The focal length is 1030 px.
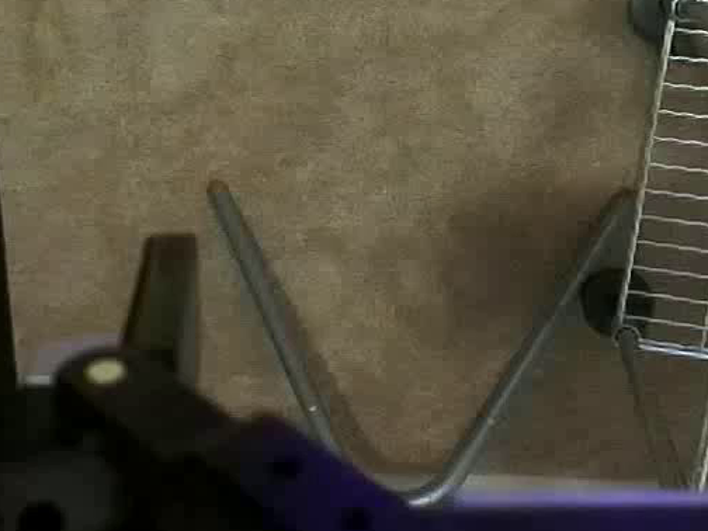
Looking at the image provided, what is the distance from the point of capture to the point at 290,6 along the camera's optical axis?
1.336 meters

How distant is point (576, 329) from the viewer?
143.2 cm

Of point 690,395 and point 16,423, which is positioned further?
point 690,395

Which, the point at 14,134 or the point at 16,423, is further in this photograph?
the point at 14,134

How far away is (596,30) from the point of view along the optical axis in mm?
1331

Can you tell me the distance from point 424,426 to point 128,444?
144.7 cm

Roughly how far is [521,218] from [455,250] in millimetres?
101

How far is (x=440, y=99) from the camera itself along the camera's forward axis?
1378mm

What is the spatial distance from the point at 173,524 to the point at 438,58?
1.301m

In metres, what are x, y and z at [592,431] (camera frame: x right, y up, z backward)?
(0.328, -0.229, -1.479)

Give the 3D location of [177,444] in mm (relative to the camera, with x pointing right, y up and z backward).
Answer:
(-17, -17, -98)

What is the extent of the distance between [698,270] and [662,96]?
226 mm

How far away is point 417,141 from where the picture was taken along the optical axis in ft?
4.599

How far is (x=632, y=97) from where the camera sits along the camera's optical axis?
53.63 inches

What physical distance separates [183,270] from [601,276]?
127.2 cm

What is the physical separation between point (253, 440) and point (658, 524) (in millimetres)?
38

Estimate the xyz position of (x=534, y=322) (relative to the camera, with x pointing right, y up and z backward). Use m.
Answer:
(0.230, -0.071, -1.351)

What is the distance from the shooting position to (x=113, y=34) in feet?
4.457

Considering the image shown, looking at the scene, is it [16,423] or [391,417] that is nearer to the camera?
[16,423]

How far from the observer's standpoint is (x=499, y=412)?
1.280 m

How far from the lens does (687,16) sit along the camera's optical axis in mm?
1189
